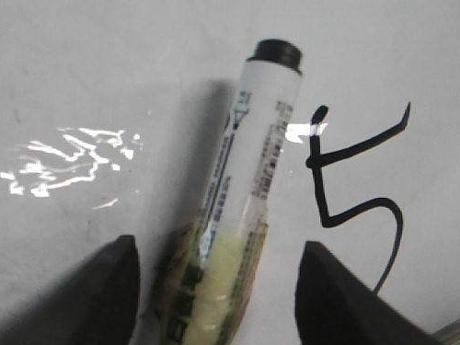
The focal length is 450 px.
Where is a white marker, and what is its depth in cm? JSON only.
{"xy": [246, 208], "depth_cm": 11.0}
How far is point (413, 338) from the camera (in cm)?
7.4
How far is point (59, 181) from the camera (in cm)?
10.4
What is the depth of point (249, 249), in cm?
11.1
